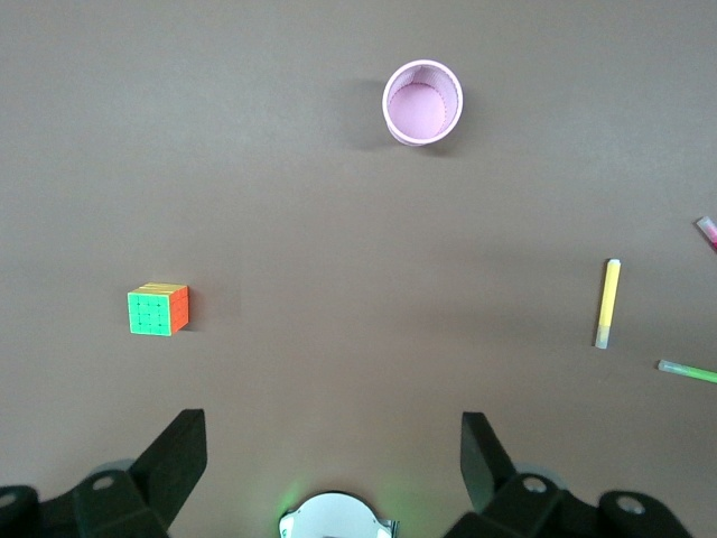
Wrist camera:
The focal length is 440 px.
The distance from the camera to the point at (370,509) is 71.6 cm.
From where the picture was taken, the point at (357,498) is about 71.3 cm away.
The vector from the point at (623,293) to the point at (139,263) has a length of 70.7 cm.
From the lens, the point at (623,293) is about 61.8 cm away.
